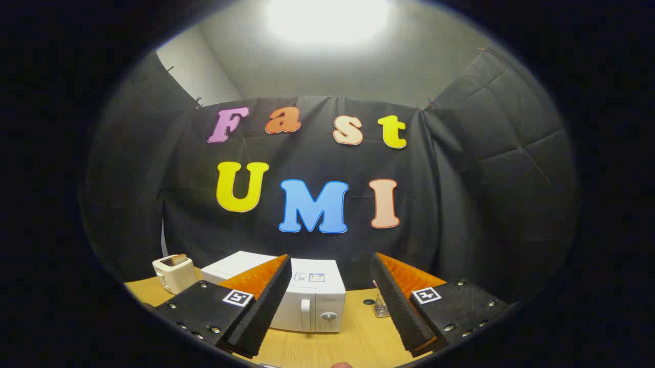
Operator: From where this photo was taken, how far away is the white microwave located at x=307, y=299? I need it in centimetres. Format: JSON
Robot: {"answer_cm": 32.3}
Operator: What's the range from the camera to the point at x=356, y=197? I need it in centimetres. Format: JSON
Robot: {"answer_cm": 85.8}
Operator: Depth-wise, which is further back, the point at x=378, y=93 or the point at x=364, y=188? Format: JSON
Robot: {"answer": "point at x=378, y=93"}
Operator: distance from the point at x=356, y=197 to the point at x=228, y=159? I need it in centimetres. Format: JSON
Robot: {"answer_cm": 80.1}
